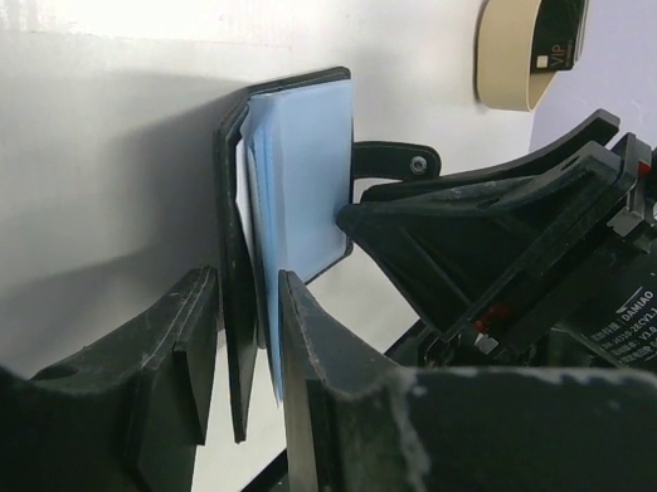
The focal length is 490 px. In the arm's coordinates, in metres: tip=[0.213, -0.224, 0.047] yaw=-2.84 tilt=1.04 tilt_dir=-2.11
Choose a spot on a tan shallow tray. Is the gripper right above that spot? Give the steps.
Tan shallow tray: at (505, 83)
Where the gripper would land: (233, 270)
Error right in the image ≈ 0.358 m
Error up in the image ≈ 0.056 m
Image right, in the arm's axes = (cos(yaw), sin(yaw)) = (cos(-2.84), sin(-2.84)) = (-0.955, -0.297)
Image up, in the arm's axes = (-sin(yaw), cos(yaw)) = (0.297, -0.955)
Move = error right · image right + error up · image up = 0.358 · (-0.955, -0.297) + 0.056 · (0.297, -0.955) = (-0.325, -0.160) m
New position = tip + move = (0.213, -0.224) + (-0.325, -0.160) = (-0.112, -0.384) m
Distance to move = √((-0.325)² + (-0.160)²) = 0.362 m
Lined up (within 0.02 m)? 0.362 ≥ 0.02, so no
